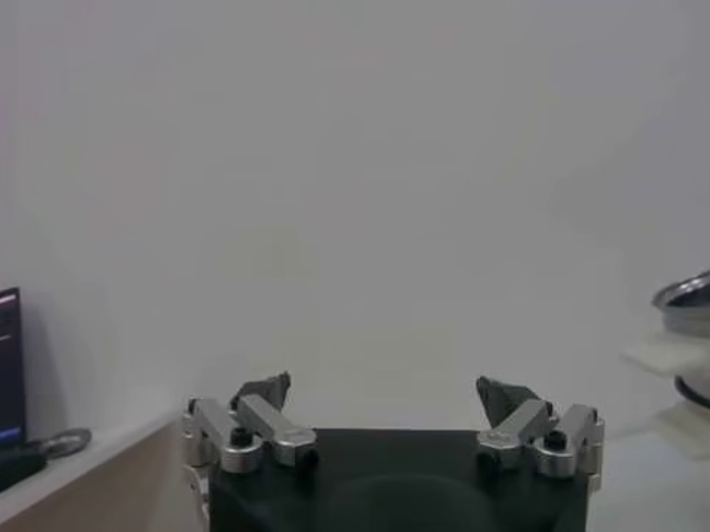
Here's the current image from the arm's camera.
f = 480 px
For the spot at pixel (651, 219) and the spot at pixel (671, 369), whose distance to the camera is larger? Return JSON.
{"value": "spot at pixel (651, 219)"}
For the spot at pixel (615, 450) and the spot at pixel (152, 331), whose distance to the camera is larger? Return JSON.
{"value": "spot at pixel (152, 331)"}
For the spot at pixel (597, 308) and the spot at pixel (41, 470), whose distance to the camera is larger? Return JSON.
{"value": "spot at pixel (597, 308)"}
distance from the spot at pixel (615, 450) to the spot at pixel (311, 281)? [meters] A rough figure will do. Return JSON.
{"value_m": 0.48}
Depth to the spot at pixel (311, 281), please. [meters] A rough figure will do. Return JSON.
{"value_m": 0.74}
